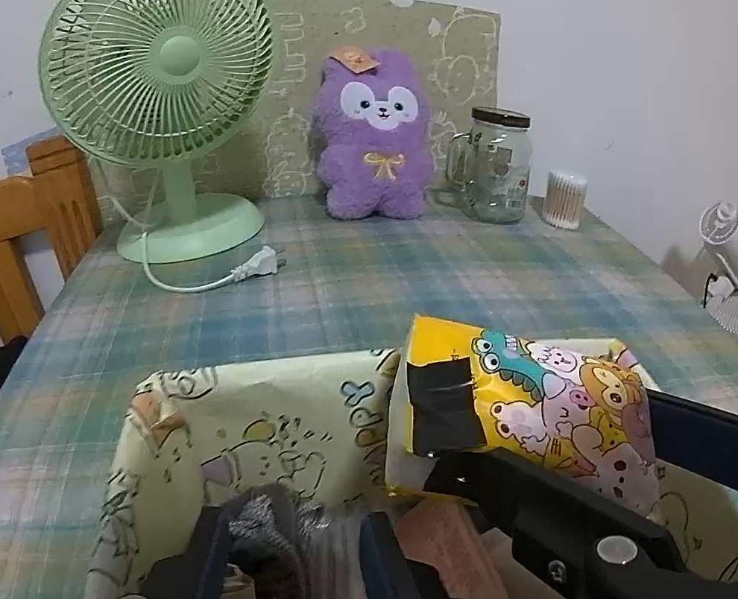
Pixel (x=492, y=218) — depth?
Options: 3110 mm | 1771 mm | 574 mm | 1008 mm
574 mm

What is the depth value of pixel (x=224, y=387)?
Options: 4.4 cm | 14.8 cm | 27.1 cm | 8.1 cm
14.8 cm

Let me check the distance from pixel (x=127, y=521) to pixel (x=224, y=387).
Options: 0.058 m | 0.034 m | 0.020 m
0.058 m

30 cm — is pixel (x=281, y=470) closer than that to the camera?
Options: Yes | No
Yes

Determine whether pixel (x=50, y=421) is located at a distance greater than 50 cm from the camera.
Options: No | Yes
No

